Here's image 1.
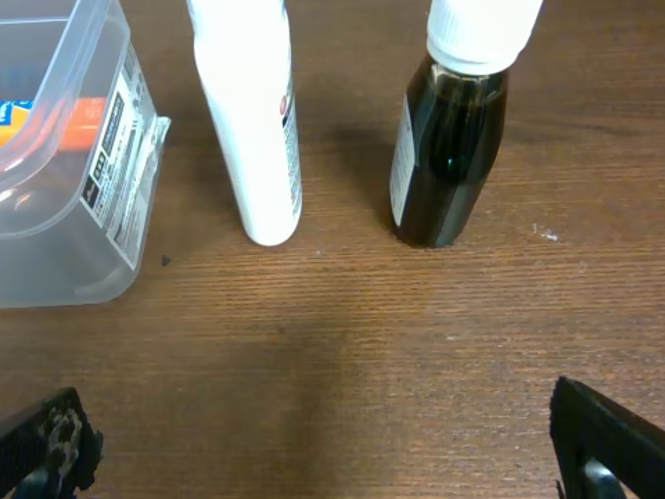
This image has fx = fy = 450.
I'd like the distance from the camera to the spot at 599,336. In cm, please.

Around 19.4 cm.

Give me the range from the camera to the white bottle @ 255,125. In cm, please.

The depth is 14.7 cm.

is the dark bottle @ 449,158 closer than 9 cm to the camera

no

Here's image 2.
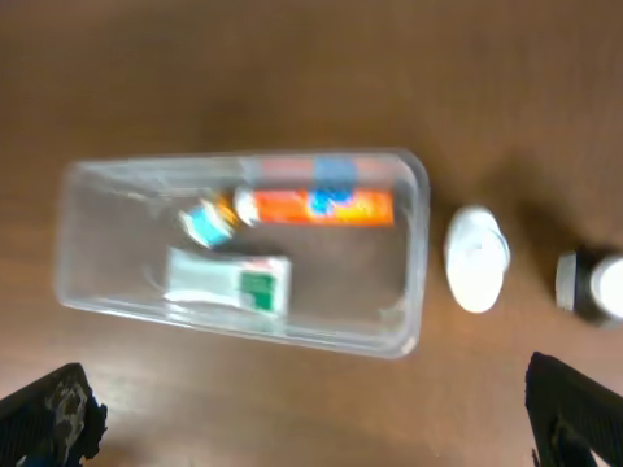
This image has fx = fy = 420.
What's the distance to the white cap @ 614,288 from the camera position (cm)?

22.0 cm or so.

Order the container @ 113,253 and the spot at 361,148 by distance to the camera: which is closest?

The spot at 361,148 sits closer.

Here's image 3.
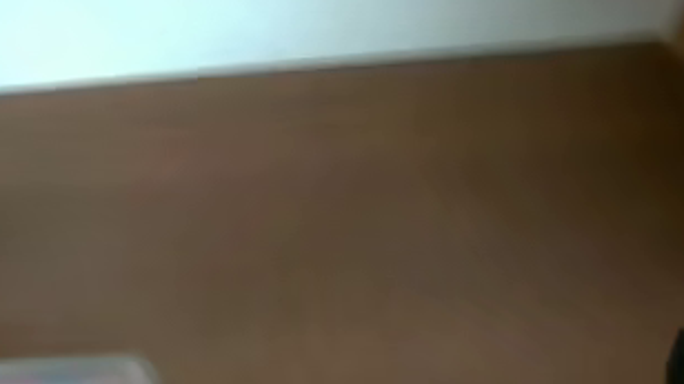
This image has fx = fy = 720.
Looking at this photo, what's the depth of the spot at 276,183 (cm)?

71.7 cm, roughly.

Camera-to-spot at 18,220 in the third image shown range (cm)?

Close to 66.5 cm.

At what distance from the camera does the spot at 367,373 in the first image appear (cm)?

Maybe 18.5 cm.

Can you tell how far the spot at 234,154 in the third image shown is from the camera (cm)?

Somewhere near 73.5 cm.

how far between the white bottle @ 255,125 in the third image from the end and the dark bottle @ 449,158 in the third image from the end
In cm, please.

Roughly 7.0 cm in a straight line.

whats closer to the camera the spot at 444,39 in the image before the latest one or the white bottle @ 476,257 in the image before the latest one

The white bottle @ 476,257 in the image before the latest one is closest.

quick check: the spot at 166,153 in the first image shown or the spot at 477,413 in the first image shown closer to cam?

The spot at 477,413 in the first image shown is nearer.

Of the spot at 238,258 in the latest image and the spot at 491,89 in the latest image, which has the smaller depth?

The spot at 238,258 in the latest image.

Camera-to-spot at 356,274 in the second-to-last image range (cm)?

Looks like 37.8 cm.

